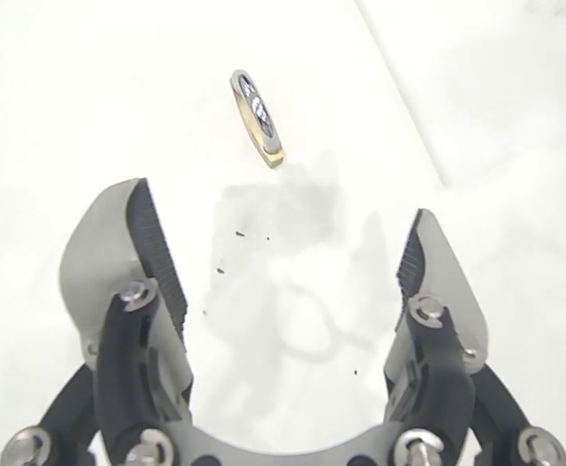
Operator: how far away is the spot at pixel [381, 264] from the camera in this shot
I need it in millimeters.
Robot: I'd estimate 218 mm.
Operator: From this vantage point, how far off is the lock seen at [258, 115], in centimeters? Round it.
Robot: The depth is 15 cm.
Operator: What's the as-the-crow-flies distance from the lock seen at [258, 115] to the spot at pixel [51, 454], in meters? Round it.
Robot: Just about 0.12 m.
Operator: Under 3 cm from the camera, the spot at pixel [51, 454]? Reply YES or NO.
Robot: NO.
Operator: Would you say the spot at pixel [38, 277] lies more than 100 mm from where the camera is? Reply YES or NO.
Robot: YES.
